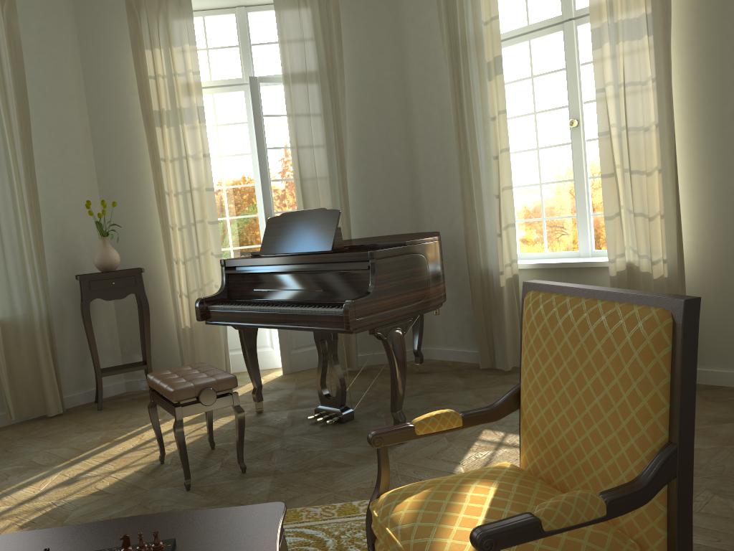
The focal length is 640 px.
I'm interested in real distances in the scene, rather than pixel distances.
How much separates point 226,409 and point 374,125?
9.04ft

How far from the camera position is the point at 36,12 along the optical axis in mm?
5287

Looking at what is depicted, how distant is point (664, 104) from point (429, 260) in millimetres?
1865

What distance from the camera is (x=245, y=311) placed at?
4.09 metres

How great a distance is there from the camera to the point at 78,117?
553 cm

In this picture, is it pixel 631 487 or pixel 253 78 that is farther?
pixel 253 78

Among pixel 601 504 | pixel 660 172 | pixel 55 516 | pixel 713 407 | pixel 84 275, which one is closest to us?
pixel 601 504

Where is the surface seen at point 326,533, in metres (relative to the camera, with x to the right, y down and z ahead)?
(-0.18, 1.11, 2.75)

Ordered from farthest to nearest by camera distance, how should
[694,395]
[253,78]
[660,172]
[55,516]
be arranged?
[253,78], [660,172], [55,516], [694,395]

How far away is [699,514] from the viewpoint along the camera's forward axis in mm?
2599

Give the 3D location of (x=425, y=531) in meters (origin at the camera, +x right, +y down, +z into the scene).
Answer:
(0.14, 0.62, 1.55)

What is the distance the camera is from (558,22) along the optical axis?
196 inches

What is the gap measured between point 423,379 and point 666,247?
6.84ft

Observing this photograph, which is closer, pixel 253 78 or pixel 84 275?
pixel 84 275

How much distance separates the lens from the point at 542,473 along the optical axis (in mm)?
1854

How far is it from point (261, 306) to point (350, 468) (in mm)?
1213

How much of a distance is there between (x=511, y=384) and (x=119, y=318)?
3493 millimetres

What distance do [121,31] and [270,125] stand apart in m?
1.50

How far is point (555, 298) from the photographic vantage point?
1.83 meters

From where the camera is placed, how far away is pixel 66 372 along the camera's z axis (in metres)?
5.42

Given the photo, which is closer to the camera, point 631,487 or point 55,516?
point 631,487

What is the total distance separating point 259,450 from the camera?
3.89 metres

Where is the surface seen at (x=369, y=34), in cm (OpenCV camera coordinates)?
(2, -214, 563)
